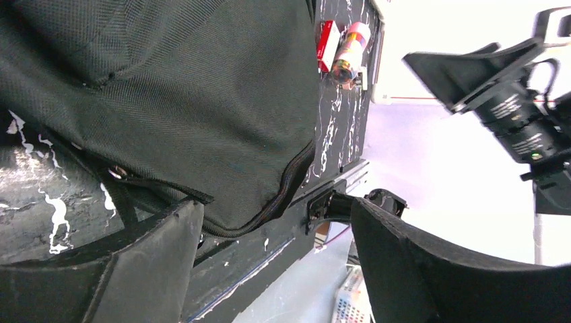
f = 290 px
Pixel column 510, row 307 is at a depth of 5.0 cm.
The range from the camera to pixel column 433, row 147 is 75.7 cm.
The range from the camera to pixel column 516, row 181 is 67.6 cm.
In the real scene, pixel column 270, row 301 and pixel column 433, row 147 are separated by 56.8 cm, point to point.
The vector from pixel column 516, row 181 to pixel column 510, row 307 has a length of 81.1 cm.
